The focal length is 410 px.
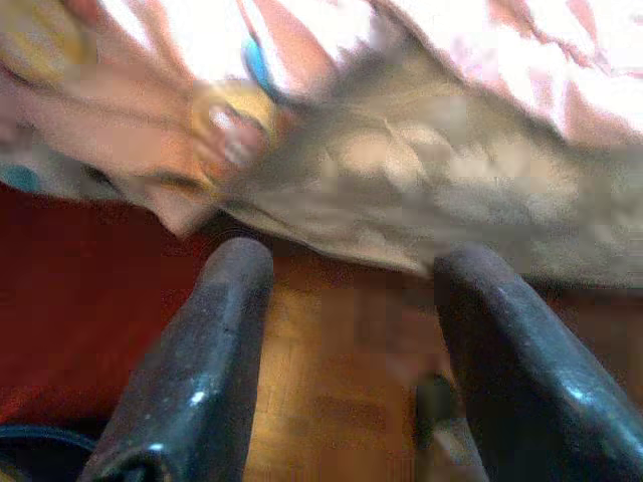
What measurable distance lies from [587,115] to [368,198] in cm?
20.1

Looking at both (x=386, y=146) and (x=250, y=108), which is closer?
(x=250, y=108)

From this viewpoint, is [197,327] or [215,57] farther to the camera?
[215,57]

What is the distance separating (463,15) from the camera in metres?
0.289

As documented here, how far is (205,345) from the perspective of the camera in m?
0.060

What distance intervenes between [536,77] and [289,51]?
0.176 metres

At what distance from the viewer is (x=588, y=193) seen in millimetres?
341

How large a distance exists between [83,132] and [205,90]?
0.356 feet

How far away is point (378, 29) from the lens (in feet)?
0.968

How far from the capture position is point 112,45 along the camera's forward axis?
0.262 metres

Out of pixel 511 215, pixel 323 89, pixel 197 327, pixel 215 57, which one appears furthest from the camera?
pixel 511 215

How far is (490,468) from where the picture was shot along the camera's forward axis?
72mm

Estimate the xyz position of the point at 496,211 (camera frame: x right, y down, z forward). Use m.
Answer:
(0.168, -0.029, 0.393)

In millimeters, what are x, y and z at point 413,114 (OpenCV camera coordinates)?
(71, -100, 320)

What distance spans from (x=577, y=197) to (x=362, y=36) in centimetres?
22.8

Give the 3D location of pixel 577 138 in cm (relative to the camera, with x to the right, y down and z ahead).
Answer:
(19.4, -7.9, 30.7)

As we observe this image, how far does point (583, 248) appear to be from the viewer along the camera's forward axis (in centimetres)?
43.5

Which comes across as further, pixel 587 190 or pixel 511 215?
pixel 511 215

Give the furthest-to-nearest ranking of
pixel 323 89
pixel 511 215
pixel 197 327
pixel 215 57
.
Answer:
1. pixel 511 215
2. pixel 323 89
3. pixel 215 57
4. pixel 197 327

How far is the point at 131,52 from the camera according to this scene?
261mm

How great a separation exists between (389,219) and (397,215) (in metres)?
0.014

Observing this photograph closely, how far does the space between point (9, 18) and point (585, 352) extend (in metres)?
0.356

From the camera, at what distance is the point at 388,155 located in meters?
0.344
